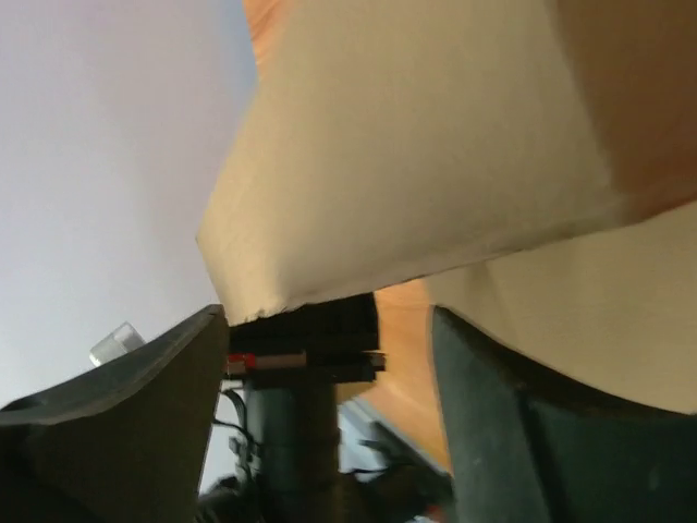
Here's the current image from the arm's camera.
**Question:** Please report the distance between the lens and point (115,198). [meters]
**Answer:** 0.615m

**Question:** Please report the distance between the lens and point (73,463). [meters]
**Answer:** 0.059m

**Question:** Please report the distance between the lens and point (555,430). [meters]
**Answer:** 0.065m

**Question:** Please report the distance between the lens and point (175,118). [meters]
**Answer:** 0.630m

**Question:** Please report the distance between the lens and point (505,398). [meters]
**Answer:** 0.083m

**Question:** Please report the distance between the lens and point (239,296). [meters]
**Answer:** 0.232m

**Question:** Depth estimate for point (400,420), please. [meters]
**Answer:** 0.562m

